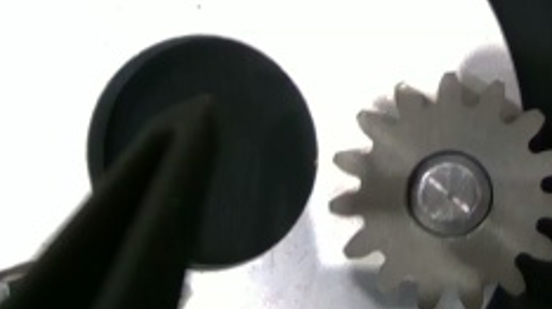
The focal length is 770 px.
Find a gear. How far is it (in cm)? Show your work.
Position in the image: (451, 201)
Endpoints: (446, 290), (456, 75)
Size in the image = √((456 - 446)² + (290 - 75)²) = 215 px
Physical size ≈ 3.8 cm
Distance from the camera = focal length · physical size / size in the image = 770 · 3.8 / 215 = 13.6 cm
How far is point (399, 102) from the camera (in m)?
0.136
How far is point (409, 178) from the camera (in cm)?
13.6
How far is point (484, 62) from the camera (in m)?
0.157
